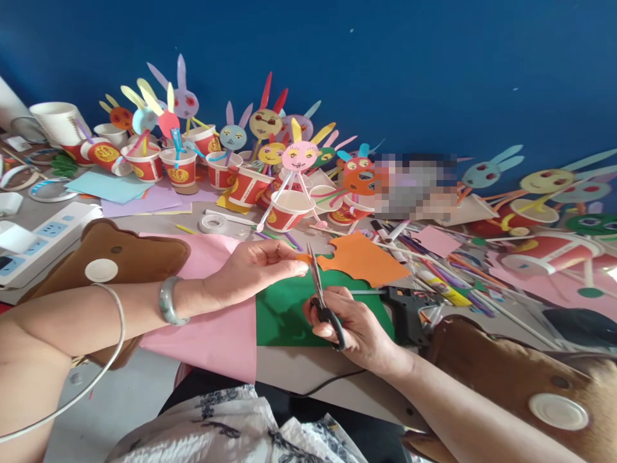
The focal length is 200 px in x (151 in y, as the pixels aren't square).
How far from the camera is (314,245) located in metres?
0.414

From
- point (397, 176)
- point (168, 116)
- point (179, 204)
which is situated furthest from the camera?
point (397, 176)

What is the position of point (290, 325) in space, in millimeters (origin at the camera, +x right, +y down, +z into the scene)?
(-26, 174, 299)

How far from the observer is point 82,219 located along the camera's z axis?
0.757 ft

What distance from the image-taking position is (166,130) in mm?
285

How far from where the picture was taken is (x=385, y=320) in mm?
372

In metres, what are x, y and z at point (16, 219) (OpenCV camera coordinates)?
(-0.489, -0.028, 0.201)

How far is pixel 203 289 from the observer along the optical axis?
0.613 feet

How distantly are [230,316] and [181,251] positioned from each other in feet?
0.453

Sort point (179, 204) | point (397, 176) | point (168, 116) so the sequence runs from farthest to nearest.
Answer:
1. point (397, 176)
2. point (179, 204)
3. point (168, 116)

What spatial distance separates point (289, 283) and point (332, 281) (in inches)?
2.97

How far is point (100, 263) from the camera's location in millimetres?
181

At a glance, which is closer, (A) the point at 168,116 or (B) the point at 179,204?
(A) the point at 168,116

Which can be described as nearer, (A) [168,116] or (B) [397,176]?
(A) [168,116]

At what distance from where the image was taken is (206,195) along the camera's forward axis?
0.400 meters

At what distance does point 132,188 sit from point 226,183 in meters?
0.202

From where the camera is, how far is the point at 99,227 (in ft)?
0.694

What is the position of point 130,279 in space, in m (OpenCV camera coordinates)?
(-0.218, 0.085, 0.202)

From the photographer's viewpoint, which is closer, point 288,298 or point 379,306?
point 288,298

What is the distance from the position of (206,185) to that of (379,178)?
0.352 m

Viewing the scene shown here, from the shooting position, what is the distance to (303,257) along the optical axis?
228 millimetres

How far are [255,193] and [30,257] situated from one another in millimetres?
379

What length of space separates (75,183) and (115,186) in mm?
77
